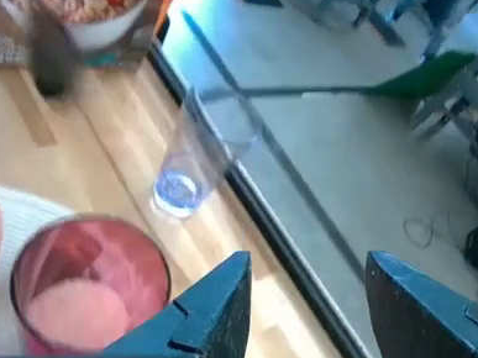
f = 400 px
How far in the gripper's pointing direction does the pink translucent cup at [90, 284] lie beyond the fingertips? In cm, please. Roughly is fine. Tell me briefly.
It's 18 centimeters.
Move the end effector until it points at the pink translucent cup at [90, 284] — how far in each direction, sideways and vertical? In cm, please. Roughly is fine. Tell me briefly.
Adjust 16 centimeters left and 11 centimeters down.
